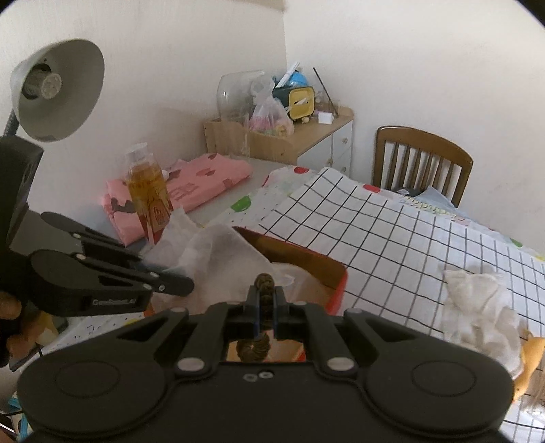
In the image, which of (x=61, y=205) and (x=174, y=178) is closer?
(x=61, y=205)

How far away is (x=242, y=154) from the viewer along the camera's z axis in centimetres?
71.3

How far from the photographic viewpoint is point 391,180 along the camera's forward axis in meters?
1.069

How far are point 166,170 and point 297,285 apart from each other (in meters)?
0.601

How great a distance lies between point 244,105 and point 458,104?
886 millimetres

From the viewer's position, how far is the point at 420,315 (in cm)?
28.5

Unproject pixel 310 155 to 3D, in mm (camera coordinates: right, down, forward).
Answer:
(135, -235, 744)

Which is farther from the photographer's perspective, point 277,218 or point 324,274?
point 277,218

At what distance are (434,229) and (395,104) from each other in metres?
0.784

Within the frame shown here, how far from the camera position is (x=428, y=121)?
0.860m

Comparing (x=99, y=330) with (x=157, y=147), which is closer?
(x=99, y=330)

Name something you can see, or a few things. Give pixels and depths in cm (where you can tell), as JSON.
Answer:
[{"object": "brown braided cord", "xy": [264, 290]}, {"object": "tray", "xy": [336, 273], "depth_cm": 30.2}]

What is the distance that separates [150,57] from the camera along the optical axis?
21.09 inches

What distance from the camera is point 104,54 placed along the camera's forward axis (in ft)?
1.391

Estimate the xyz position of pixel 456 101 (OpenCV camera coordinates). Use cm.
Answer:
(79.5, -54.8, 73.0)

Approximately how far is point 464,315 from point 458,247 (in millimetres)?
157

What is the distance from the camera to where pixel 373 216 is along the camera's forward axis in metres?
0.460

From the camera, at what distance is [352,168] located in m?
1.213
